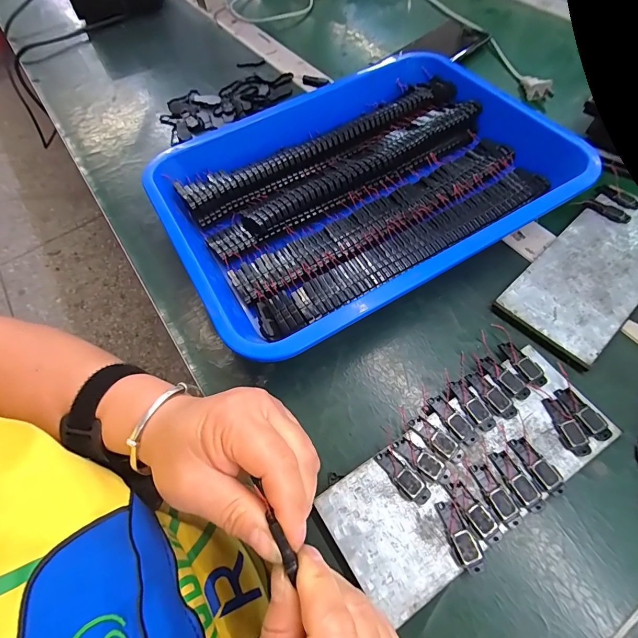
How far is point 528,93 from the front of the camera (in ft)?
1.438

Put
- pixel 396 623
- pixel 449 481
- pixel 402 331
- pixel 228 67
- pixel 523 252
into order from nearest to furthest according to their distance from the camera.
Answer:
pixel 396 623 → pixel 449 481 → pixel 402 331 → pixel 523 252 → pixel 228 67

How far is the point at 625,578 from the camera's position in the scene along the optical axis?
8.35 inches

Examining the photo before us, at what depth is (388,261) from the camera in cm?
31.3

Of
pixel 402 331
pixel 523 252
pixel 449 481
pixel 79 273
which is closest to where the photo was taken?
pixel 449 481

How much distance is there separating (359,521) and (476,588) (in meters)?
0.076

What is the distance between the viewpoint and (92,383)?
0.247m

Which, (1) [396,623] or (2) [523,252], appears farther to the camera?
(2) [523,252]

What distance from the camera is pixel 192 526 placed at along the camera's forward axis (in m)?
0.267

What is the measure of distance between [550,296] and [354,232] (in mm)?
172

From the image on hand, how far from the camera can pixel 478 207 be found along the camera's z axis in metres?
0.334

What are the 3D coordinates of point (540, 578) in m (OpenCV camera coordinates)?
(0.131, 0.153, 0.214)

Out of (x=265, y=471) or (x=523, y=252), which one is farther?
(x=523, y=252)

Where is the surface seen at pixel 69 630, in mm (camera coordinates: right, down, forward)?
(-113, 141, 163)

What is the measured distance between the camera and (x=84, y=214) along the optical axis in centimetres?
157.9

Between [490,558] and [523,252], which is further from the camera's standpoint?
[523,252]

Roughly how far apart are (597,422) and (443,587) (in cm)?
14.8

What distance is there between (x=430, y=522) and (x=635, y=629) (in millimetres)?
117

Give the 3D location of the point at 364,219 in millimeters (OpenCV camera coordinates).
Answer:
(42, -92, 335)

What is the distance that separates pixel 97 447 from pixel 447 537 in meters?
0.228

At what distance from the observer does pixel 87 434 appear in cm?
23.5

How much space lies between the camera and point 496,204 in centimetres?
33.6

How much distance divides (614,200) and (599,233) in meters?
0.052
